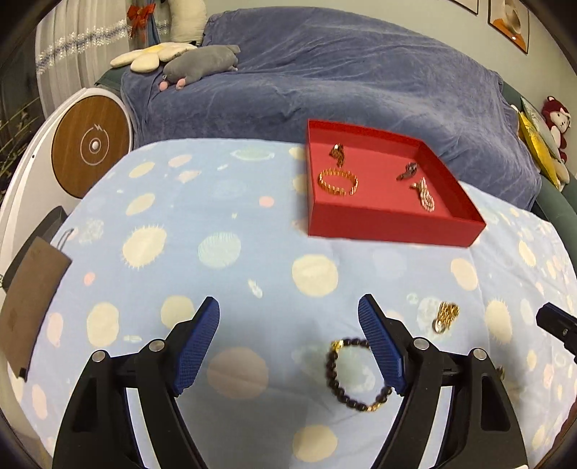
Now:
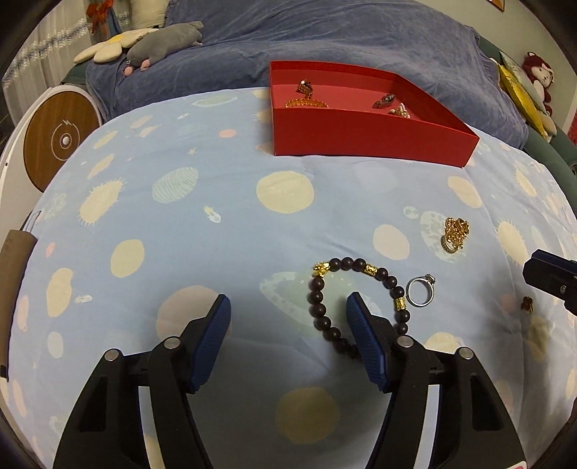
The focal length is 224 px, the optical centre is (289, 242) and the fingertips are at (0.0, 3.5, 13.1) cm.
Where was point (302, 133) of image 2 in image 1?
[335, 223]
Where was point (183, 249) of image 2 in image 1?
[230, 316]
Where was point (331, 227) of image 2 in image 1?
[348, 310]
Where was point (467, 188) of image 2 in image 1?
[467, 270]
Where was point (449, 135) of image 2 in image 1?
[458, 226]
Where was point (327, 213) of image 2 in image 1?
[346, 298]
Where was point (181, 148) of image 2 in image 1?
[223, 209]
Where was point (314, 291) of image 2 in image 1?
[330, 361]
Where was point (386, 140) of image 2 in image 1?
[403, 231]
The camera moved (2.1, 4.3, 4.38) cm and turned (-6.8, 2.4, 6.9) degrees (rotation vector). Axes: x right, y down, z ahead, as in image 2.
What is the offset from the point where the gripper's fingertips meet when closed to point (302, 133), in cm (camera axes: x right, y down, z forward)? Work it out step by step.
In image 1: (335, 223)
Lens distortion: too large to triangulate
Estimated depth ≈ 17.7 cm
Right of the camera ≈ 1.1 cm
Down from the camera ≈ -9.4 cm
From the fingertips = (right, down, depth) - fingertips = (1.1, -9.4, 17.7) - (0.0, 3.5, 13.1) = (1.1, -12.9, 4.6) cm
Would closing now pinch that exact spot? no
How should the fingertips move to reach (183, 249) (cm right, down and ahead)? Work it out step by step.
In image 1: (230, 316)
Lens distortion: too large to triangulate
Estimated depth ≈ 14.2 cm
Right of the camera ≈ -7.4 cm
Down from the camera ≈ 0.5 cm
From the fingertips = (right, down, depth) - fingertips = (-7.4, 0.5, 14.2) - (0.0, 3.5, 13.1) = (-7.4, -3.0, 1.1) cm
Would closing now pinch that exact spot? no
